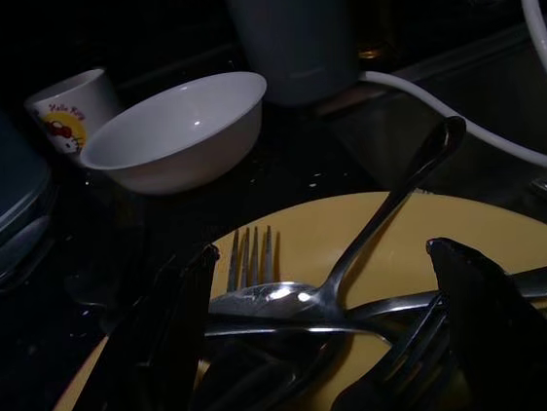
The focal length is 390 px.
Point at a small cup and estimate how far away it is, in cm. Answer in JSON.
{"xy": [72, 108], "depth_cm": 36.1}
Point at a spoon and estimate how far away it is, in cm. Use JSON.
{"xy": [284, 300], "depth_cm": 16.0}
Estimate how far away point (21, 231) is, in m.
0.29
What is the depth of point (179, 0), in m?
0.44
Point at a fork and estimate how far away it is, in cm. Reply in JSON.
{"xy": [249, 274], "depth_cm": 18.7}
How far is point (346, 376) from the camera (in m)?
0.14
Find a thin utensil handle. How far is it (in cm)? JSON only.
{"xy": [442, 142], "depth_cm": 20.5}
